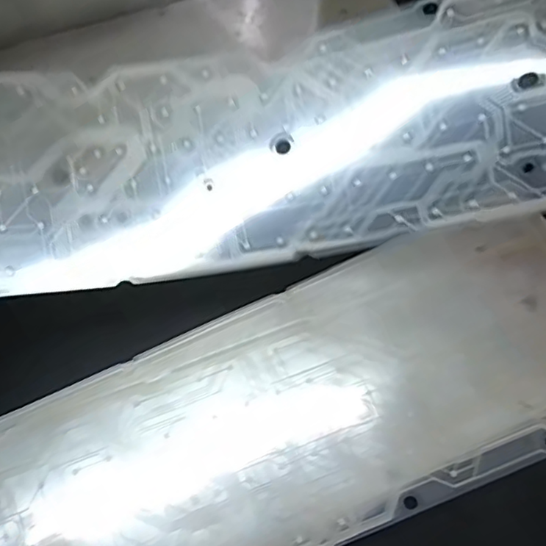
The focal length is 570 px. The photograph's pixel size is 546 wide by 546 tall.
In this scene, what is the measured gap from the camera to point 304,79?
34.3cm

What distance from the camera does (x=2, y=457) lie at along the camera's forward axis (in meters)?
0.288

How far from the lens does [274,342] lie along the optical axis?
33.1cm

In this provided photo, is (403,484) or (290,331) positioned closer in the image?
(403,484)

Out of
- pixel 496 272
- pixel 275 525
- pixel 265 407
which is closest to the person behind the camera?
pixel 275 525

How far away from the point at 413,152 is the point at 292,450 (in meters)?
0.175

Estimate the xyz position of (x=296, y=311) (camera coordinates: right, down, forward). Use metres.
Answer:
(0.013, 0.024, 0.342)

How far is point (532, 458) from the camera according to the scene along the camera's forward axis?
31.4 centimetres

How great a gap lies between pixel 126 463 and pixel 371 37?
0.875 feet

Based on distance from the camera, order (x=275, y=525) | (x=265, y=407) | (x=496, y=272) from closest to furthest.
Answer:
(x=275, y=525)
(x=265, y=407)
(x=496, y=272)

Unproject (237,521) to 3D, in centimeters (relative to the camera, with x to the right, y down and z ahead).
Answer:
(-1.8, 12.9, 28.3)

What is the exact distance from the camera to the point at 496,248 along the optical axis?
37.3 centimetres

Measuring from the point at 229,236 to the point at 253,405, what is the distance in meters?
0.095

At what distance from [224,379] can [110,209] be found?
0.369 feet

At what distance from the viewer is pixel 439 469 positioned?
306 millimetres

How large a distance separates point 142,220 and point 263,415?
0.127m

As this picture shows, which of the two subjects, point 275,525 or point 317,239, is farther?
point 317,239

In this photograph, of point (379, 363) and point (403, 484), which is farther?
point (379, 363)

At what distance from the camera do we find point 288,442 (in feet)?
1.003

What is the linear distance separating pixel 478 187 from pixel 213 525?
228 mm

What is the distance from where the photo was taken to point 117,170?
0.321 meters

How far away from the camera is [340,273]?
35.7cm

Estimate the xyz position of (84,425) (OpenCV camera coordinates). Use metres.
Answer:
(-0.105, 0.084, 0.301)
